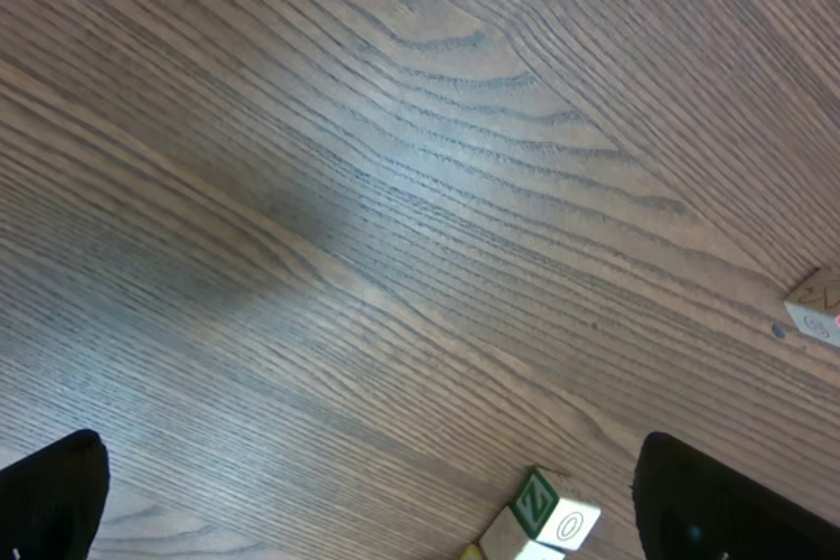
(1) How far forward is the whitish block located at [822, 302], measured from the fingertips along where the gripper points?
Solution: Estimated 17.9 centimeters.
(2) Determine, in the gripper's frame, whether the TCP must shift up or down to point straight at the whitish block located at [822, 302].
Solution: You'd move down.
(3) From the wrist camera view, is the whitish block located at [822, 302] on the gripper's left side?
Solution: Nope
